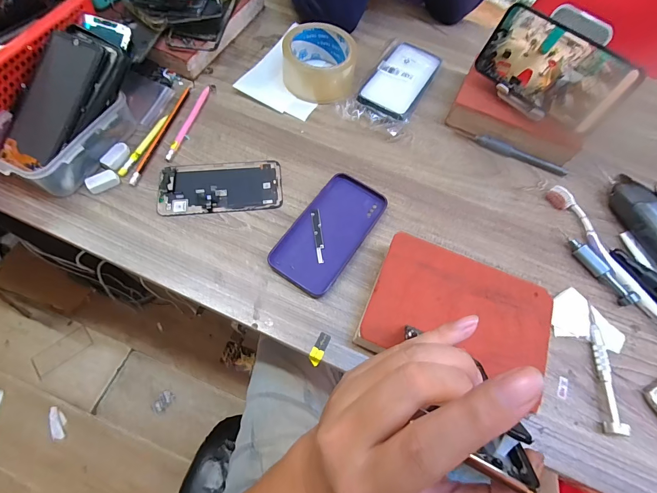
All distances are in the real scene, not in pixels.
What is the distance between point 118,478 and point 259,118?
99.4cm

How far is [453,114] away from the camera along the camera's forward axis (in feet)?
1.434

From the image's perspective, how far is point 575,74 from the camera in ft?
1.186

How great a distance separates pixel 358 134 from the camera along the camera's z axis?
43.9 cm

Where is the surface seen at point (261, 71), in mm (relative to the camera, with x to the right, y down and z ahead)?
(-94, -244, 466)

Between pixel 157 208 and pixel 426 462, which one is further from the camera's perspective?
pixel 157 208

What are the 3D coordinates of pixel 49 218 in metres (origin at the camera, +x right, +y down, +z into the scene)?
(-0.304, -0.031, 0.363)

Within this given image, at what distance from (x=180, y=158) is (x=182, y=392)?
0.803 m

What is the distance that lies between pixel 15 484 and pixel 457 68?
4.479 feet

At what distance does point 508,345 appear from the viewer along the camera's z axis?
11.52 inches

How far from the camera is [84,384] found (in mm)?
960

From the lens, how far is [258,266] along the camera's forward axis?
35.4 cm

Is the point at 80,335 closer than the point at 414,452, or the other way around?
the point at 414,452

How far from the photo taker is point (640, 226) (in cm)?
38.1

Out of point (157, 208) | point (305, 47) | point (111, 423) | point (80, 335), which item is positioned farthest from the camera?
point (80, 335)

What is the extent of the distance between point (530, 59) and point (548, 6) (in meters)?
0.787

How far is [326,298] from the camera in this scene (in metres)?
0.344

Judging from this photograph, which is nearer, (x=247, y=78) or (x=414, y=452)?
(x=414, y=452)

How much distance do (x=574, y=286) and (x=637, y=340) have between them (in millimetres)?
75

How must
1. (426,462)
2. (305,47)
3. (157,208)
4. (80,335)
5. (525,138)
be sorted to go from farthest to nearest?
(80,335), (305,47), (525,138), (157,208), (426,462)

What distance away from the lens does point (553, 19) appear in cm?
36.3

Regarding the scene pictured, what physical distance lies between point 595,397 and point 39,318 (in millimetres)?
1266

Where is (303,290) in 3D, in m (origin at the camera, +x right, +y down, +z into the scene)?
(-0.026, 0.045, 0.342)
